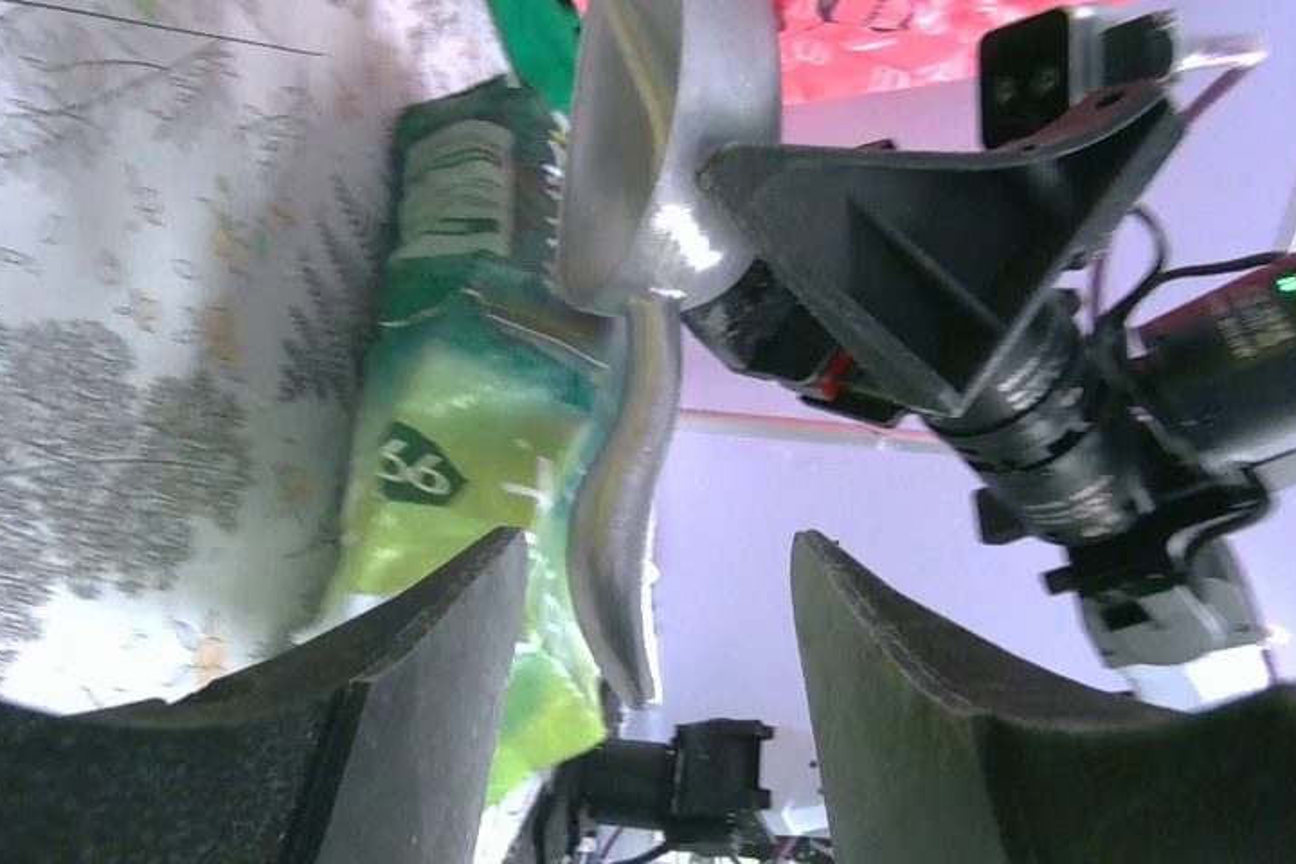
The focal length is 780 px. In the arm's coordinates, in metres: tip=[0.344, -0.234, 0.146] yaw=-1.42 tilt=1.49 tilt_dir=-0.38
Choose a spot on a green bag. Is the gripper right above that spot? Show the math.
Green bag: pixel (488, 413)
Going straight down, the gripper lands at: (41, 538)
Gap right in the image ~ 0.067 m
Gap up in the image ~ 0.039 m
Image right, in the arm's axes = (cos(yaw), sin(yaw)) = (cos(-1.42), sin(-1.42)) = (0.150, -0.989)
Image up, in the arm's axes = (-sin(yaw), cos(yaw)) = (0.989, 0.150)
Move = gap right * image right + gap up * image up = 0.067 * (0.150, -0.989) + 0.039 * (0.989, 0.150) = (0.049, -0.060) m
New position = tip + move = (0.344, -0.234) + (0.049, -0.060) = (0.393, -0.294) m
Length of the move = sqrt(0.049**2 + (-0.060)**2) = 0.077 m
Lined up (within 0.02 m)? 0.077 >= 0.02, so no
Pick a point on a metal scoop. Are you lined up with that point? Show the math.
Metal scoop: pixel (679, 76)
Going straight down, the gripper lands at: (41, 538)
Gap right in the image ~ 0.000 m
Gap up in the image ~ 0.098 m
Image right, in the arm's axes = (cos(yaw), sin(yaw)) = (cos(-1.42), sin(-1.42)) = (0.150, -0.989)
Image up, in the arm's axes = (-sin(yaw), cos(yaw)) = (0.989, 0.150)
Move = gap right * image right + gap up * image up = 0.000 * (0.150, -0.989) + 0.098 * (0.989, 0.150) = (0.097, 0.015) m
New position = tip + move = (0.344, -0.234) + (0.097, 0.015) = (0.441, -0.219) m
Length of the move = sqrt(0.097**2 + 0.015**2) = 0.098 m
Lined up (within 0.02 m)? 0.098 >= 0.02, so no
